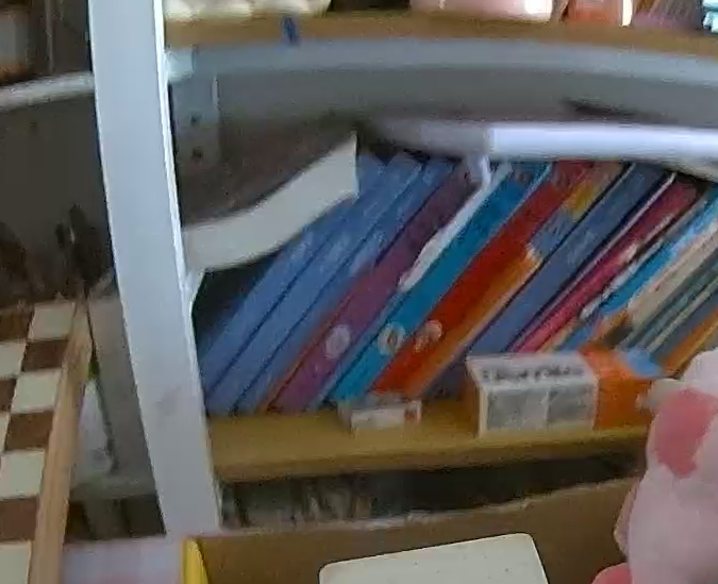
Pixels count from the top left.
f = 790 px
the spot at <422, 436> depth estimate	55.1 cm.
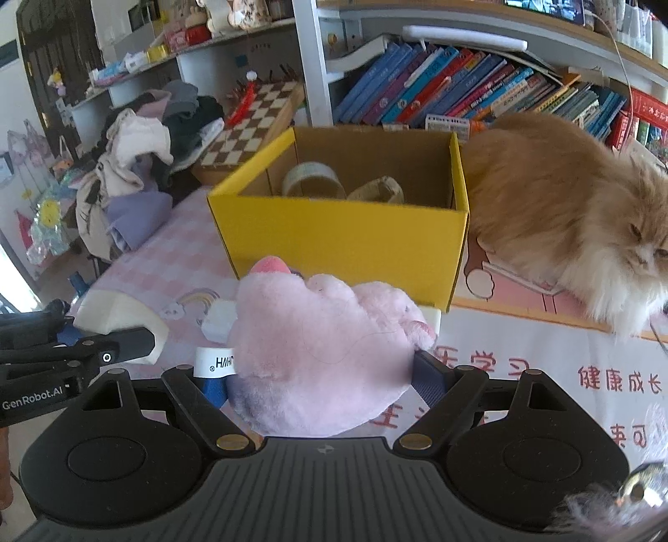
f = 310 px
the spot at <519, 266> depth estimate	31.5 cm.
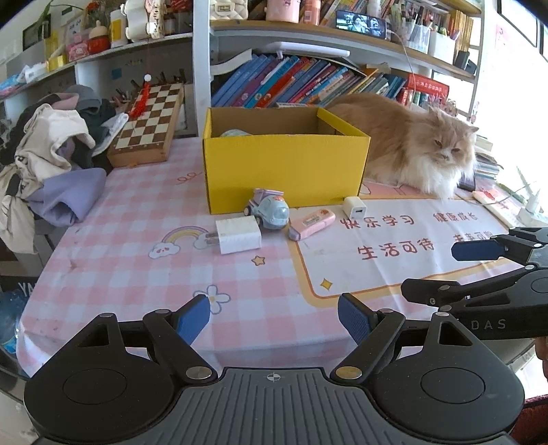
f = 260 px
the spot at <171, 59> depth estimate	69.8 cm.
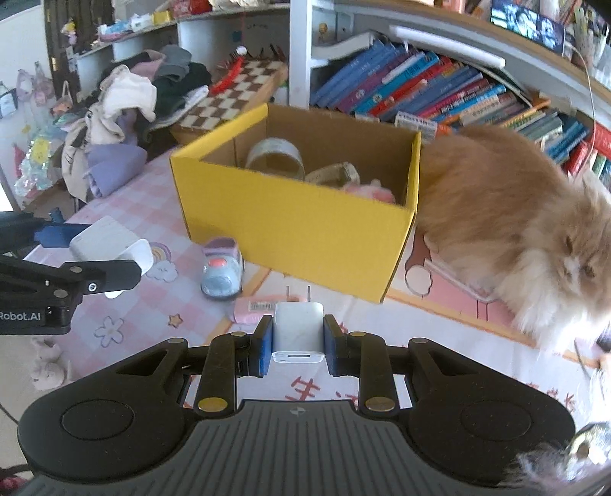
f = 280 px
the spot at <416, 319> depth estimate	26.8 cm.
